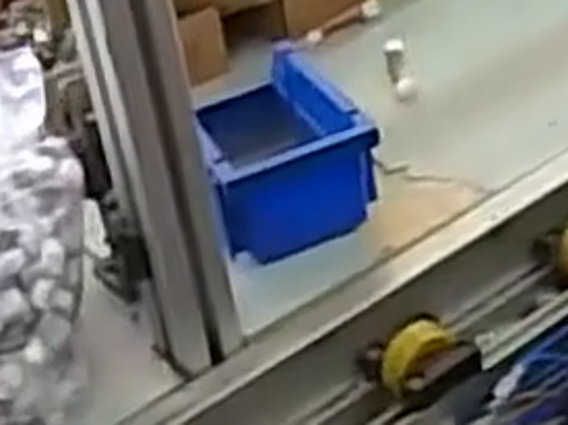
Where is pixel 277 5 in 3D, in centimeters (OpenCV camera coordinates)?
(-0.5, -15.7, 110.4)

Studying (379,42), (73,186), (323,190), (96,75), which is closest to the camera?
(96,75)

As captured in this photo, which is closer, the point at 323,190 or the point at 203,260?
the point at 203,260

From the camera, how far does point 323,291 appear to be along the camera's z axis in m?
0.879

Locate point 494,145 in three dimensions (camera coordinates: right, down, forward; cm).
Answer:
(13.8, -4.4, 96.7)

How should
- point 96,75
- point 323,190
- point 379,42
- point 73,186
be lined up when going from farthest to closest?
point 379,42
point 323,190
point 73,186
point 96,75

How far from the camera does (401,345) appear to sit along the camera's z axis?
33.86 inches

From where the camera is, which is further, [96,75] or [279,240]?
[279,240]

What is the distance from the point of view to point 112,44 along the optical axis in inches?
27.82

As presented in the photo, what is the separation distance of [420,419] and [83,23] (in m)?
0.311

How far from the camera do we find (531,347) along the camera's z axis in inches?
34.57

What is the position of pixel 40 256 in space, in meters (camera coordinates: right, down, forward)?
(-0.127, 0.023, 0.765)

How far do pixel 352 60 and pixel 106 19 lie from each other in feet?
1.311

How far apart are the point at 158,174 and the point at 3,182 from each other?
0.087 m

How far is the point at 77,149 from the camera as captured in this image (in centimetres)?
81.7

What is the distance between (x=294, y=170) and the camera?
881 mm

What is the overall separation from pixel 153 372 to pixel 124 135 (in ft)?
0.617

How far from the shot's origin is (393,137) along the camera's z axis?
99.1 centimetres

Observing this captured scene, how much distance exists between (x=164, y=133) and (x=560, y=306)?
28.6 cm

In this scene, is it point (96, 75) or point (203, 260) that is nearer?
point (96, 75)

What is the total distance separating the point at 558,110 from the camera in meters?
0.992

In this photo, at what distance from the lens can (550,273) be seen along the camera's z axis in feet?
3.043

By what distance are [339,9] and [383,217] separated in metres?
0.283
